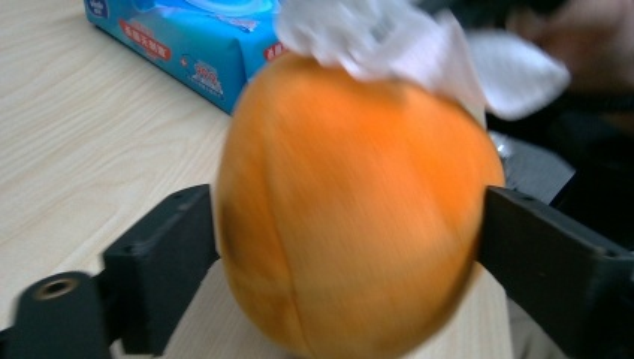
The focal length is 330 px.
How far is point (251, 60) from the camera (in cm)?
22.6
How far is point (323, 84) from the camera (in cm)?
9.6
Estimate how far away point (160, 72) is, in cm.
27.4
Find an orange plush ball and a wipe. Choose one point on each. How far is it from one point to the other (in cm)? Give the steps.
Orange plush ball: at (359, 166), depth ≈ 8.8 cm
Wipe: at (377, 38), depth ≈ 9.7 cm
Difference across the image ≈ 4.0 cm
Depth difference = 9.7 - 8.8 = 0.9 cm
Straight-line distance = √(difference across the image² + depth difference²) = √(4.0² + 0.9²) = 4.1 cm
